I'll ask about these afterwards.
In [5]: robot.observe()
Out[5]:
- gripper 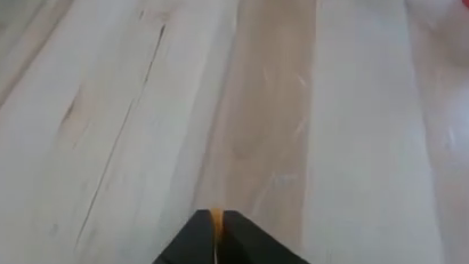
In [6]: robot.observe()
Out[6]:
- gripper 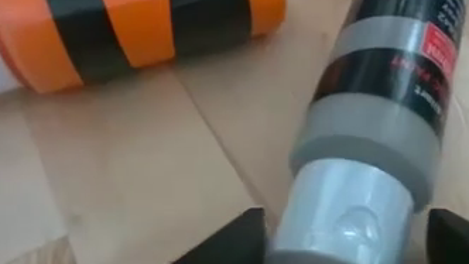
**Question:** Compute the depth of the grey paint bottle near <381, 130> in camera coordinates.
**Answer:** 9 centimetres.

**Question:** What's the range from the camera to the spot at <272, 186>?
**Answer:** 12 centimetres.

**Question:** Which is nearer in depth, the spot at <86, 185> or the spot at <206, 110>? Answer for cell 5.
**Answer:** The spot at <86, 185>.

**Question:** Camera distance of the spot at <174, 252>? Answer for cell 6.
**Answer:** 11 centimetres.

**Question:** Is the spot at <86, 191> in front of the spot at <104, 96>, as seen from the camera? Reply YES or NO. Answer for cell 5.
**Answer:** YES.

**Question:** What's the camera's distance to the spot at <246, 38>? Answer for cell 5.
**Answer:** 15 centimetres.

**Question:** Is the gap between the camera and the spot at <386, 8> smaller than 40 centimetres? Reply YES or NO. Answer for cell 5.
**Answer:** YES.

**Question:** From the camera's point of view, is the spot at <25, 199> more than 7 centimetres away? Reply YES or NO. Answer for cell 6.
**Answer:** YES.

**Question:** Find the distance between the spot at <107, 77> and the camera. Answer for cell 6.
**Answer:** 14 centimetres.

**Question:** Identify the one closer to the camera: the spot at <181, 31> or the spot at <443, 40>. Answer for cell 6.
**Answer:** The spot at <443, 40>.

